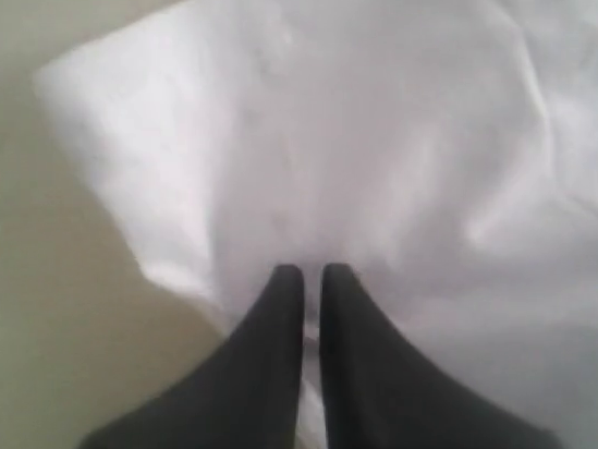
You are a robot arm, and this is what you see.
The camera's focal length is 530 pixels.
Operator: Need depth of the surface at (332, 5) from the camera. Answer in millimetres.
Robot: approximately 145 mm
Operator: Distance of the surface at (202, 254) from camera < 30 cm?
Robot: yes
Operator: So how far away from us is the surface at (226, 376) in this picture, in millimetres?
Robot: approximately 75 mm
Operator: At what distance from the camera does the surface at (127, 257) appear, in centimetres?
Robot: approximately 14.1 cm
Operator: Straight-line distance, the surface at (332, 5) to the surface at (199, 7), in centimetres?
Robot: approximately 3.6 cm
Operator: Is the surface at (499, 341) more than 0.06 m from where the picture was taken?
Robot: yes
